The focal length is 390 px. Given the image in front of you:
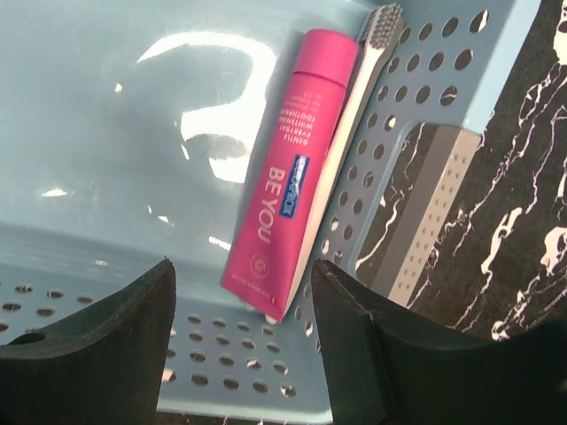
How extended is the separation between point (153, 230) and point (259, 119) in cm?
8.5

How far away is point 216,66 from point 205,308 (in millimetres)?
136

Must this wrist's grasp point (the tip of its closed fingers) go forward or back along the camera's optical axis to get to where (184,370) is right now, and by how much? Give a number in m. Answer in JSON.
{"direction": "forward", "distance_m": 0.022}

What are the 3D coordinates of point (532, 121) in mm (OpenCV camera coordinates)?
(163, -60, 266)

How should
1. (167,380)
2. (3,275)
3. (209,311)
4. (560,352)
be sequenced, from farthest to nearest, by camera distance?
(209,311) > (3,275) > (167,380) > (560,352)

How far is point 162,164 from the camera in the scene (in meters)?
0.203

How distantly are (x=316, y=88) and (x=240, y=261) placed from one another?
102 millimetres

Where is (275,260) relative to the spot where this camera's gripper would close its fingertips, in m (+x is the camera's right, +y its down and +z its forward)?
(0.011, 0.005, 0.057)

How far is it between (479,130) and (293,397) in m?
0.141

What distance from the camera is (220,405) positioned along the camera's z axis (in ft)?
0.528

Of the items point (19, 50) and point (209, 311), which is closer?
point (19, 50)

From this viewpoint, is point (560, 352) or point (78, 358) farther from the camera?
point (78, 358)

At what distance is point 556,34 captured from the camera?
0.252m

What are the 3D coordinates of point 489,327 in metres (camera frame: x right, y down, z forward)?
(0.160, 0.090, 0.312)

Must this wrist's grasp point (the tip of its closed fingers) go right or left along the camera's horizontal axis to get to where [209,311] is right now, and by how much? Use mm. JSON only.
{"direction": "left", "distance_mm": 29}

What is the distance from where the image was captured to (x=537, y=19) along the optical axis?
246mm

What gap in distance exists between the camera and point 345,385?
100 mm

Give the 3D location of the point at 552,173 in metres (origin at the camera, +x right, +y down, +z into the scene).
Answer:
(0.187, -0.027, 0.284)

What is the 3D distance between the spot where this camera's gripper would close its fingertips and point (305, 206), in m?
0.063

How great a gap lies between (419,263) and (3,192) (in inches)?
8.03

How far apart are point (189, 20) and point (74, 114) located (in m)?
0.074

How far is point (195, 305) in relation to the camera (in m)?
0.224

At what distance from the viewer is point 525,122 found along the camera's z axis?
26.5 cm

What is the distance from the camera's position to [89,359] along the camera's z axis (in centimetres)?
6.3

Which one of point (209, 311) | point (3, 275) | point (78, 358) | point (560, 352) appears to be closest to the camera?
point (560, 352)

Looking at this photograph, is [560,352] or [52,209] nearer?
[560,352]

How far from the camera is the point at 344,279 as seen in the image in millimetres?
118
